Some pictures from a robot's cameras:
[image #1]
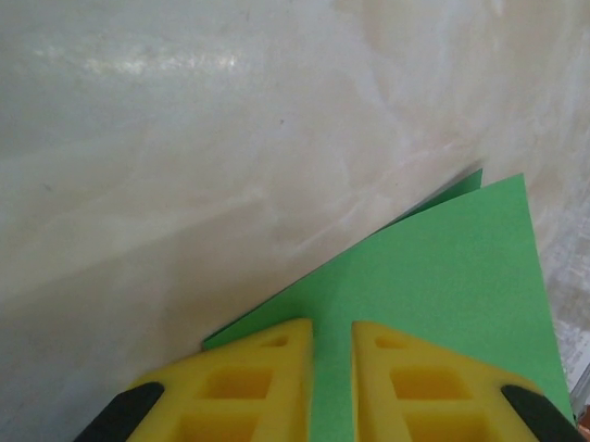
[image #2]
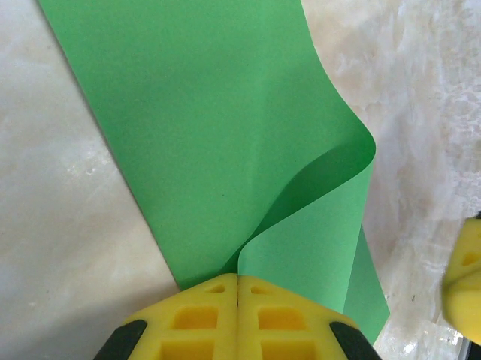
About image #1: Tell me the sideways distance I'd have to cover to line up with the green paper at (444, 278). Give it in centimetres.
Right by 3.2 cm
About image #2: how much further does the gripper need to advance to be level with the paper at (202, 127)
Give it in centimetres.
1.8 cm
